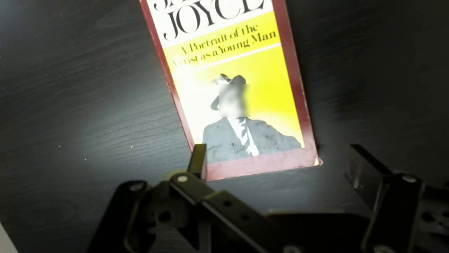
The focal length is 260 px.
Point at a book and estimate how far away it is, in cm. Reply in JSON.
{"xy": [223, 39], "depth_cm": 20.2}
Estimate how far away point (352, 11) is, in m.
0.178
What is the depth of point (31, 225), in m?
0.348
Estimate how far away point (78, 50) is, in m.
0.244
